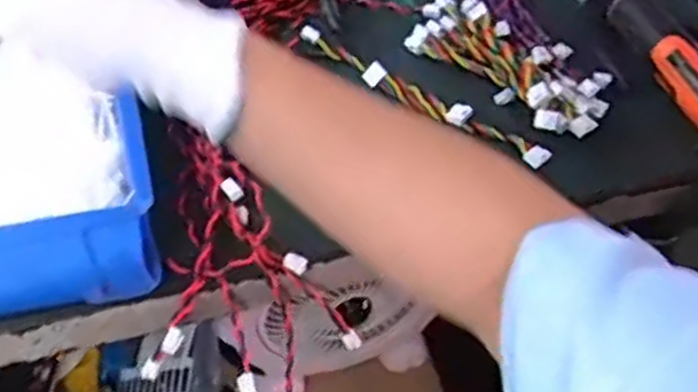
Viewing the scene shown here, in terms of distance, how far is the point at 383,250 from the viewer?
40.1 centimetres

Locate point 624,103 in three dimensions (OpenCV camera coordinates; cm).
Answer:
(23.1, -7.6, 70.3)

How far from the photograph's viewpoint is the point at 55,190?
20.79 inches

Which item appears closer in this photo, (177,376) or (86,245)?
(86,245)

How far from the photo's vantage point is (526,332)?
1.079 ft

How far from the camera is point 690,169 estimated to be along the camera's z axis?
2.217ft

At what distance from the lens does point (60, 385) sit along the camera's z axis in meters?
0.838

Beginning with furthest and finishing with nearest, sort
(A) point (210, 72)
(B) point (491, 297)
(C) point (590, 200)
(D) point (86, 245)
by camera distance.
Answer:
1. (C) point (590, 200)
2. (D) point (86, 245)
3. (B) point (491, 297)
4. (A) point (210, 72)

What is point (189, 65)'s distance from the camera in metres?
0.356

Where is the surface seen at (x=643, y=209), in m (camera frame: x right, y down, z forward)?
(0.234, 0.012, 0.660)

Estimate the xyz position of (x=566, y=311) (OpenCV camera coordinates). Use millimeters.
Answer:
(83, 45, 313)

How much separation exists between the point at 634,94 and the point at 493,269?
1.286 ft

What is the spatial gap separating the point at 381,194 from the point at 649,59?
1.443 ft

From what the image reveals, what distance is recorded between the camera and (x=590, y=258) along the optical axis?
0.337 metres

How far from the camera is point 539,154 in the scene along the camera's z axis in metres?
0.642

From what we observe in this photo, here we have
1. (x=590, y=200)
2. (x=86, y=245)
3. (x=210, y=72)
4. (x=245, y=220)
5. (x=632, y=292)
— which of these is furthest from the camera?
(x=590, y=200)

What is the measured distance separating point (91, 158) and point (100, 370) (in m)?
0.382

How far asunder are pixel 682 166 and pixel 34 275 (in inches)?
19.90

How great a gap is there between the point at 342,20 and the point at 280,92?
368 mm

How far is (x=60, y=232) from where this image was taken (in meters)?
0.447

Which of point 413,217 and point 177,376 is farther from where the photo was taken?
point 177,376

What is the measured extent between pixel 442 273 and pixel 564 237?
6.5cm
